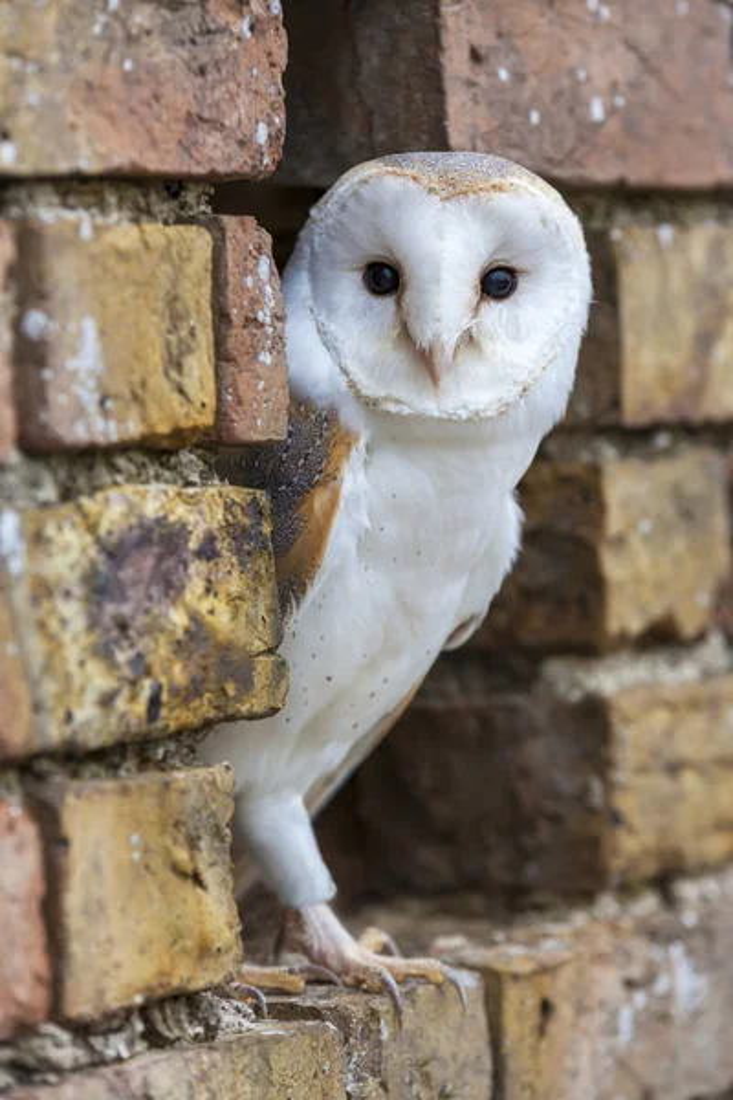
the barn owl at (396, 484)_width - 9.7 cm.
